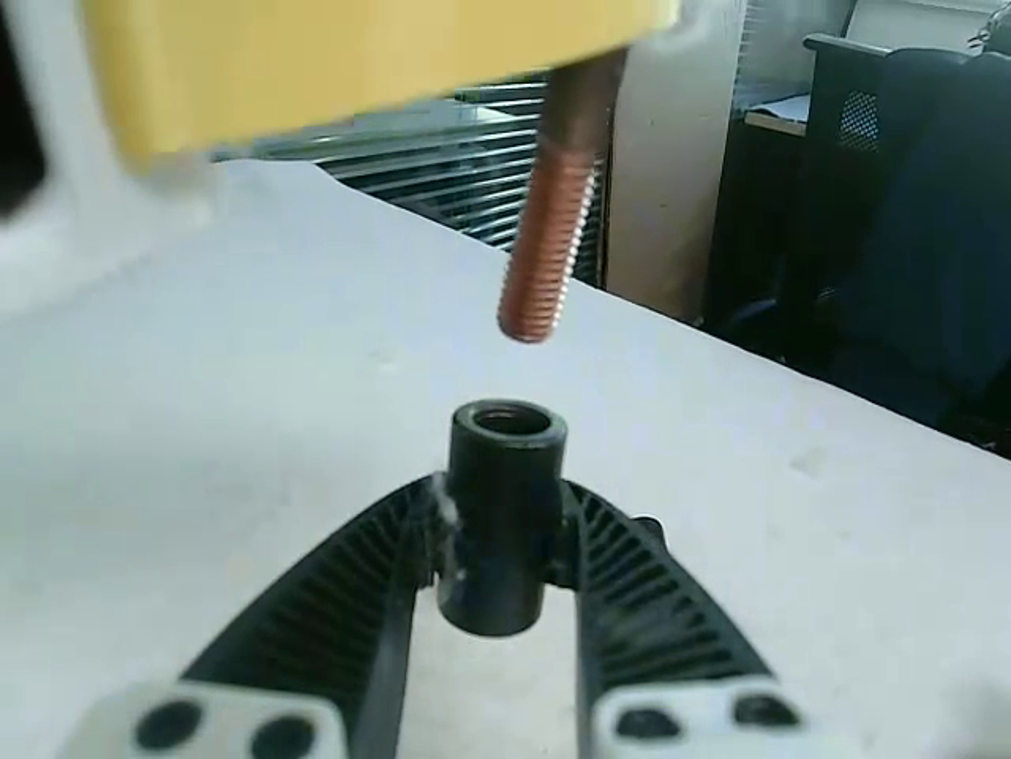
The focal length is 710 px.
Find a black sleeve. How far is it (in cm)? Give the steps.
Position in the image: (504, 492)
Endpoints: (493, 636), (502, 399)
Apparent size = √((502 - 493)² + (636 - 399)²) = 237 px
Physical size ≈ 4.3 cm
Distance from the camera = focal length · physical size / apparent size = 710 · 4.3 / 237 = 12.9 cm
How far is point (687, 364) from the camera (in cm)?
43.6
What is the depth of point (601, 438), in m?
0.36
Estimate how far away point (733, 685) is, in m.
0.08
